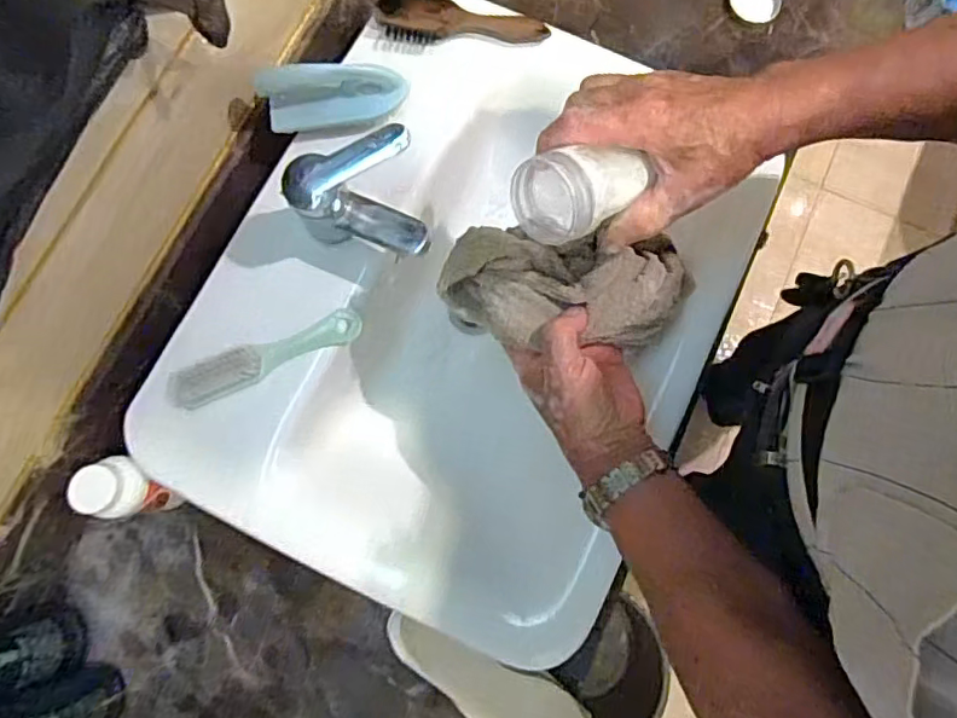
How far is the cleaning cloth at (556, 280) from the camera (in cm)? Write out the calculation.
Endpoints: (438, 280), (688, 296)
Actual span ≈ 19.6 cm
Span in pixels = √((688 - 438)² + (296 - 280)²) = 251 px
Focal length ≈ 680 px
Depth = focal length · actual span / span in pixels = 680 · 19.6 / 251 = 53.1 cm
